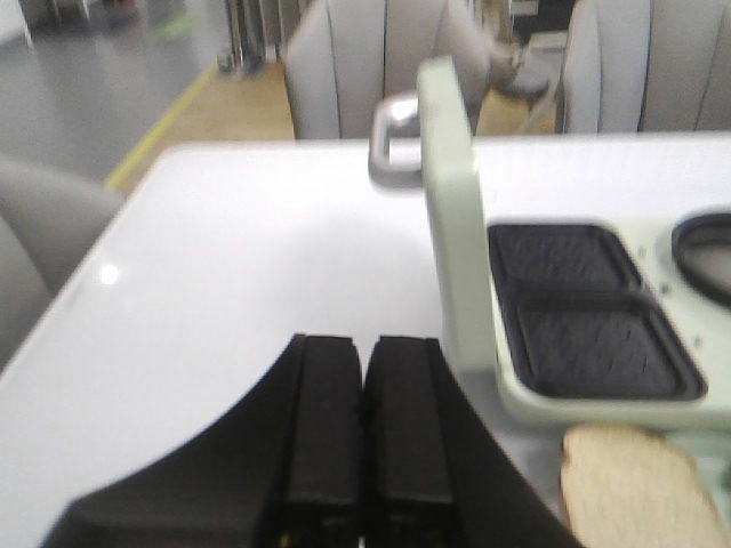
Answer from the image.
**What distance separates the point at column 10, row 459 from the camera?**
0.447 m

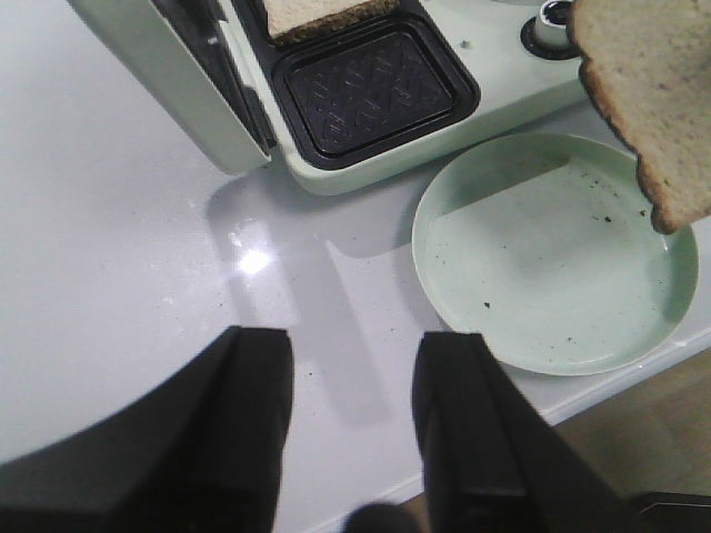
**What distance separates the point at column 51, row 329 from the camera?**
0.404 m

